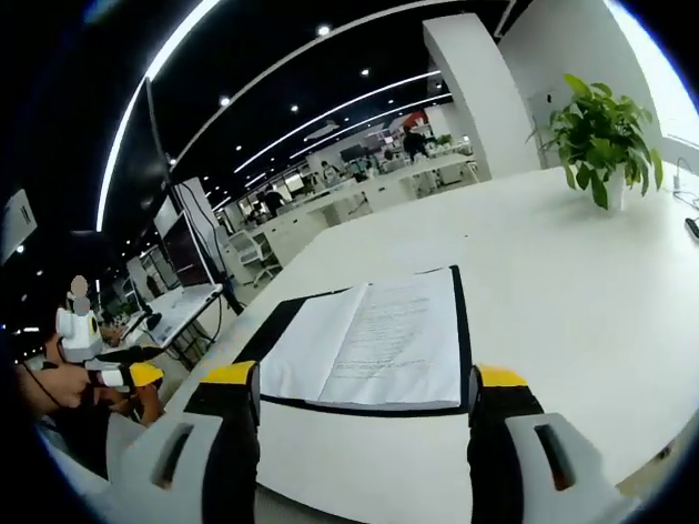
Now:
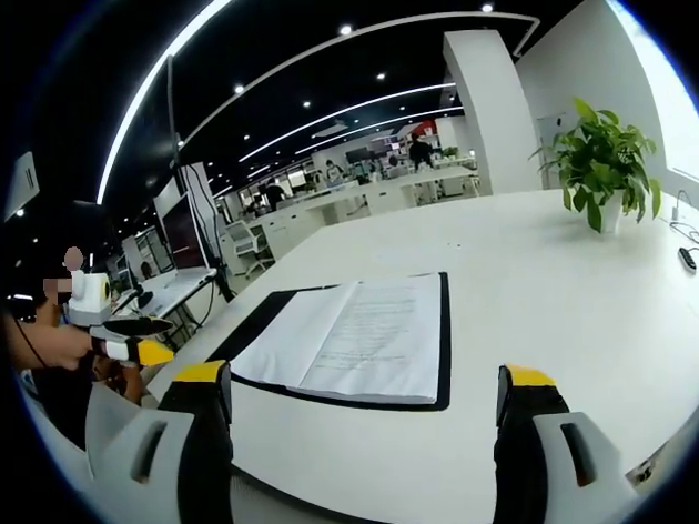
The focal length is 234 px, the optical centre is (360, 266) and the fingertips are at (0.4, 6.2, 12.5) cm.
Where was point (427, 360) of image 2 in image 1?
[447, 361]
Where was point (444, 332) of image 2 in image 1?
[462, 330]
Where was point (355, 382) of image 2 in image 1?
[375, 391]
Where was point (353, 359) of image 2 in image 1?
[371, 366]
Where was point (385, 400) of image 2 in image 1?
[407, 407]
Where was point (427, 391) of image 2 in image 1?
[450, 394]
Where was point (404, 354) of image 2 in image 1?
[423, 357]
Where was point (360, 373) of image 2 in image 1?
[379, 381]
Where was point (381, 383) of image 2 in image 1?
[402, 390]
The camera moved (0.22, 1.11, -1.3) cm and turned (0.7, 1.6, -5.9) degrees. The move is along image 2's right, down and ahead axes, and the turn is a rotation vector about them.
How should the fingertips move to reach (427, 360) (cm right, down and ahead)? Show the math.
Match in image 1: (447, 361)
Lens distortion: too large to triangulate
Estimated depth ≈ 27.5 cm
Right of the camera ≈ 8.6 cm
Down from the camera ≈ 12.0 cm
From the fingertips = (right, down, depth) − fingertips = (8.6, 12.0, 27.5) − (0.4, 6.2, 12.5) = (8.2, 5.8, 15.0) cm
Would the fingertips close on that exact spot? no
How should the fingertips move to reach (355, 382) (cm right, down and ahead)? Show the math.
Match in image 1: (375, 391)
Lens distortion: too large to triangulate
Estimated depth ≈ 27.6 cm
Right of the camera ≈ -0.6 cm
Down from the camera ≈ 14.9 cm
From the fingertips = (right, down, depth) − fingertips = (-0.6, 14.9, 27.6) − (0.4, 6.2, 12.5) = (-1.0, 8.7, 15.1) cm
Would the fingertips close on that exact spot? no
